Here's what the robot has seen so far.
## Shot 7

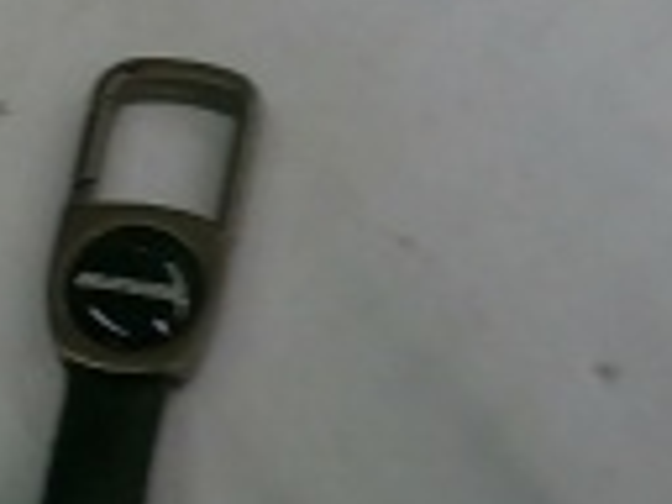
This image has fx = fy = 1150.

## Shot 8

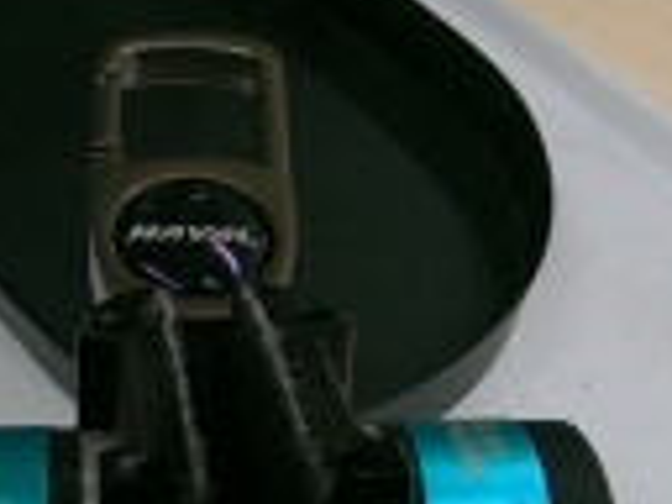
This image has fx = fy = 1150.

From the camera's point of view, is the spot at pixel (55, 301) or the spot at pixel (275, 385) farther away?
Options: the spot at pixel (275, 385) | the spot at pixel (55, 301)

the spot at pixel (55, 301)

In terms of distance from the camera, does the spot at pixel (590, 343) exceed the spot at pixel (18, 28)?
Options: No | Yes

No

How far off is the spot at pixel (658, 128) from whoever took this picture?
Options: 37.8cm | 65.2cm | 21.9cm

37.8cm

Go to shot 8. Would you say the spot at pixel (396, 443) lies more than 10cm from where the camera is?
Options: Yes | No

No

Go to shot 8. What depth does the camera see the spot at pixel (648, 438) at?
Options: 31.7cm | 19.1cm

31.7cm

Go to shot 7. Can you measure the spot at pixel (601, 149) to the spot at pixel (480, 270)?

2.2cm

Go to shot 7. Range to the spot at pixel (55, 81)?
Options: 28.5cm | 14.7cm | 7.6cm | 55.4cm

14.7cm

